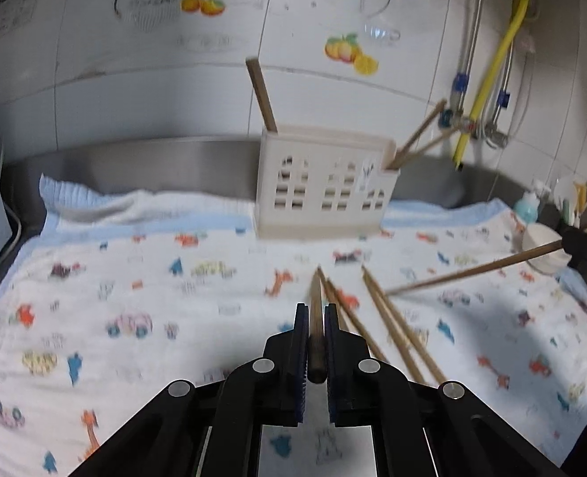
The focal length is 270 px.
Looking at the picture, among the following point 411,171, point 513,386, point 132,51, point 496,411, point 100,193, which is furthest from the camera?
point 411,171

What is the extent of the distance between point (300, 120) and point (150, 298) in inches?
13.09

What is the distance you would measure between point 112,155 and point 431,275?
1.601ft

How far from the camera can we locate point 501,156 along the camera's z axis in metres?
0.562

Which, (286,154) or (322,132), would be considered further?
(322,132)

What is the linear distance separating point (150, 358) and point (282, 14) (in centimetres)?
44.9

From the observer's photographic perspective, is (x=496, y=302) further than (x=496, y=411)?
Yes

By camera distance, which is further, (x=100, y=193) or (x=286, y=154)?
(x=100, y=193)

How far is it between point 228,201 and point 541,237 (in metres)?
0.623

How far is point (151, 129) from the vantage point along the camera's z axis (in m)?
0.348

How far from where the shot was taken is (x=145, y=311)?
234 mm

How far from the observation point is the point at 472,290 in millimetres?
320

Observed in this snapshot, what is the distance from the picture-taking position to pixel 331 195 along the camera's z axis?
347 mm

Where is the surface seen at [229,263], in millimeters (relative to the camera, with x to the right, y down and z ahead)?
(-75, 29, 314)

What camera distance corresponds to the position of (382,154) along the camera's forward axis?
1.064ft

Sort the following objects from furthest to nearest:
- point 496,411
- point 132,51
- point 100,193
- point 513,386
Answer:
point 100,193
point 132,51
point 513,386
point 496,411

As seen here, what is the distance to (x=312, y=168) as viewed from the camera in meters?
0.319

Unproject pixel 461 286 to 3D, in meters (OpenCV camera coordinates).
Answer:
(0.234, 0.067, 0.327)

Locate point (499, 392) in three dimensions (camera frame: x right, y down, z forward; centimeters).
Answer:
(20.3, 15.6, 18.4)

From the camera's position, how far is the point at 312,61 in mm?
356

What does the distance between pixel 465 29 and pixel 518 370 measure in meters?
0.609

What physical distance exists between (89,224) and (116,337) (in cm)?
22.4

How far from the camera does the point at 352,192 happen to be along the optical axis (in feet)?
1.153
